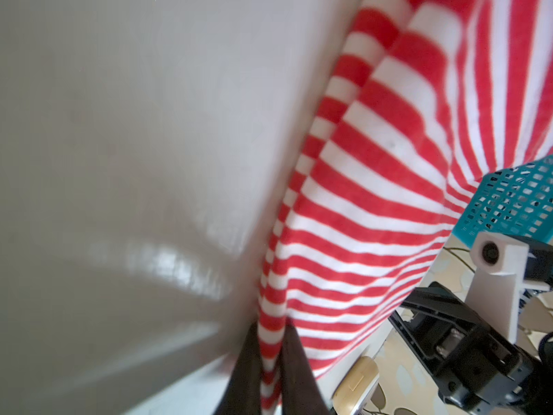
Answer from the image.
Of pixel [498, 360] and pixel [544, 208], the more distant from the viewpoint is pixel [544, 208].
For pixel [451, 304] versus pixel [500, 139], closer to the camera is pixel [500, 139].
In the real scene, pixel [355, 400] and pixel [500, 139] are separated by 43 centimetres, point to point.
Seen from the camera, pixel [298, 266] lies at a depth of 8 centimetres.
